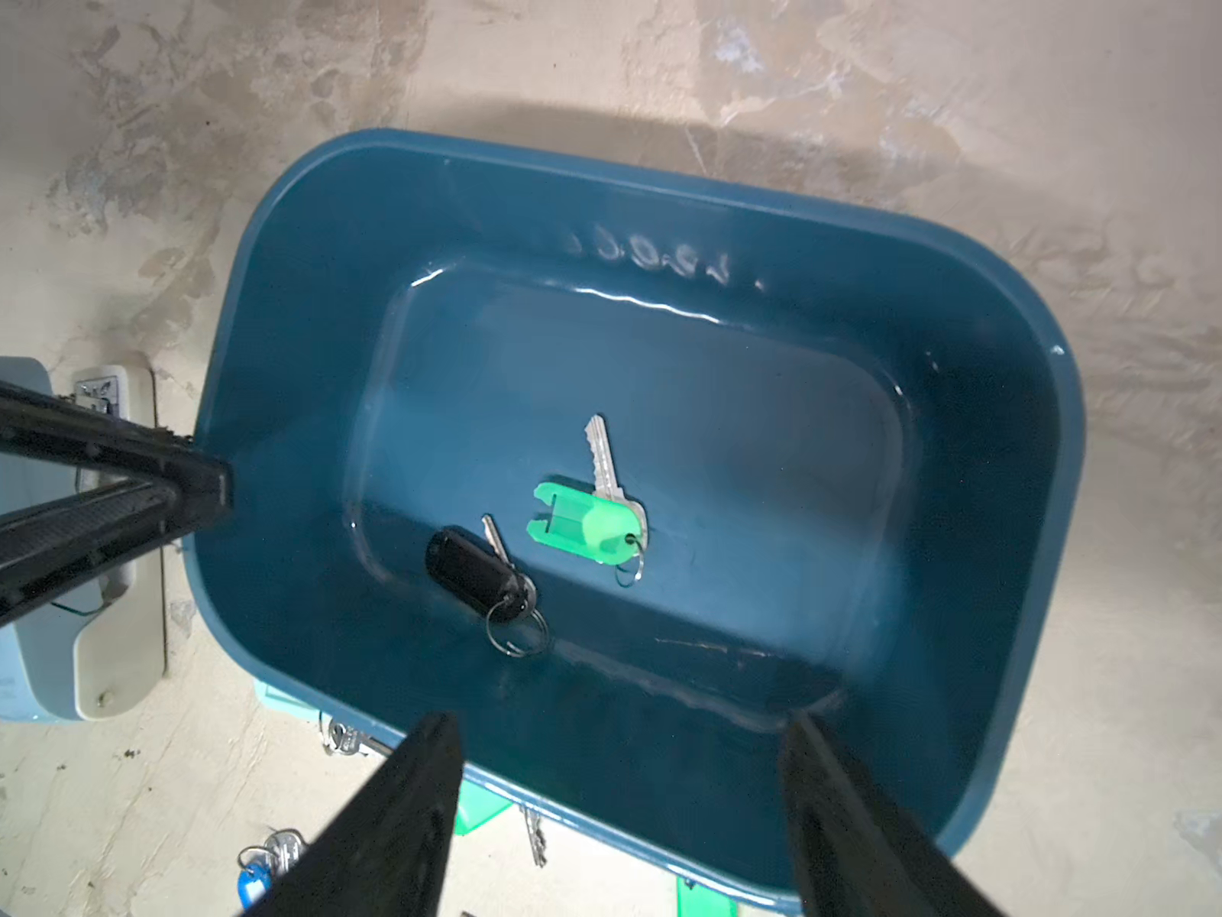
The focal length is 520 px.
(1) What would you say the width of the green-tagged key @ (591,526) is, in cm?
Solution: 2.3 centimeters
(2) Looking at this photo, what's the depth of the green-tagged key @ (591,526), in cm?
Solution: 20.2 centimeters
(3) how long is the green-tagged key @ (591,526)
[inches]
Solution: 1.5 inches
